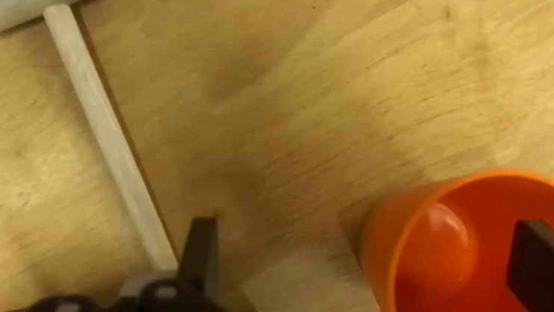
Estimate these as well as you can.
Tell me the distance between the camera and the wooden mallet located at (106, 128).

Around 234 millimetres

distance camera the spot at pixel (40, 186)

Around 245 millimetres

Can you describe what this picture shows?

A wooden surface is seen from above, with a pale wooden rod joined to a rounded wooden piece on the left, an orange cup at the lower right, and black gripper parts along the edges.

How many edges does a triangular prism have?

Nine edges

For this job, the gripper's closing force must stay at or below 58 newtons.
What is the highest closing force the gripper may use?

The gripper may use a closing force of up to 58 newtons.

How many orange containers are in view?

Just one

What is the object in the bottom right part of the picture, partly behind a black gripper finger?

An orange cup

